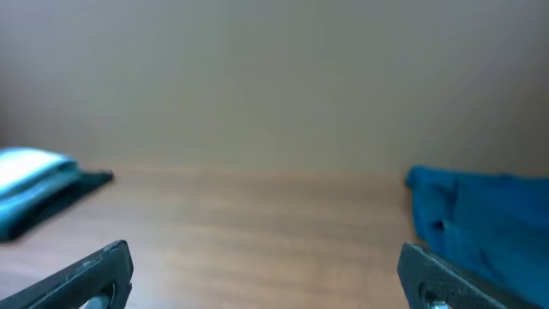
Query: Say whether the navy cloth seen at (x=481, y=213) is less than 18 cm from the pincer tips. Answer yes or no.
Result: No
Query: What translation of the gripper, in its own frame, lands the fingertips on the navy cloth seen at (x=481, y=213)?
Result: Right by 30.7 cm, down by 17.7 cm, forward by 26.4 cm
